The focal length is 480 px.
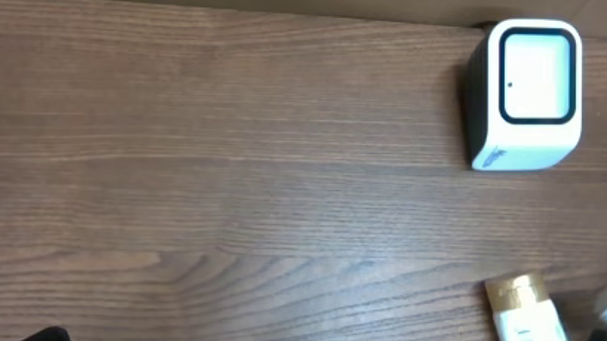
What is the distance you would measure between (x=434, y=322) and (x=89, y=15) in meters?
0.444

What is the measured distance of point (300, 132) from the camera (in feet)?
1.533

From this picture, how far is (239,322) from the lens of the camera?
16.06 inches

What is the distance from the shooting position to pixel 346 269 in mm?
429

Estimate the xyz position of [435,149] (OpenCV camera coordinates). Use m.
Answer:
(0.131, -0.021, 0.473)

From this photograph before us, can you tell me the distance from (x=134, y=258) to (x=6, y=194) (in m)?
0.127

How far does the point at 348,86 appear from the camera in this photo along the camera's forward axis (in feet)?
1.598

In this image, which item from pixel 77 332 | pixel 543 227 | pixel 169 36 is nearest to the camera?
pixel 77 332

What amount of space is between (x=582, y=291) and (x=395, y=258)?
0.181 m

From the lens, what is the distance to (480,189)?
1.518 feet

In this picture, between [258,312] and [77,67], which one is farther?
[77,67]

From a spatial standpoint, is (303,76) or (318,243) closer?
(318,243)

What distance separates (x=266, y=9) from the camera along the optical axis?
1.664ft

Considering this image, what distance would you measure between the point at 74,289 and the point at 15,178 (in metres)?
0.116

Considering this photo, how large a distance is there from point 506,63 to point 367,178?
16.0 cm

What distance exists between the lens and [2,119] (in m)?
0.451

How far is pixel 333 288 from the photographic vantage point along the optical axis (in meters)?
0.422

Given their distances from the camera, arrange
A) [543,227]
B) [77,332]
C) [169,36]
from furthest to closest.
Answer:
[169,36], [543,227], [77,332]

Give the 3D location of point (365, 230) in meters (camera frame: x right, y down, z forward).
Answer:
(0.058, 0.056, 0.441)

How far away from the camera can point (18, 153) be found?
441 mm

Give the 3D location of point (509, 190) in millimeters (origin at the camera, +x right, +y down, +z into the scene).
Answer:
(202, 20, 464)

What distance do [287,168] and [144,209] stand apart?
13.3 cm

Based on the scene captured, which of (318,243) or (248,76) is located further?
(248,76)
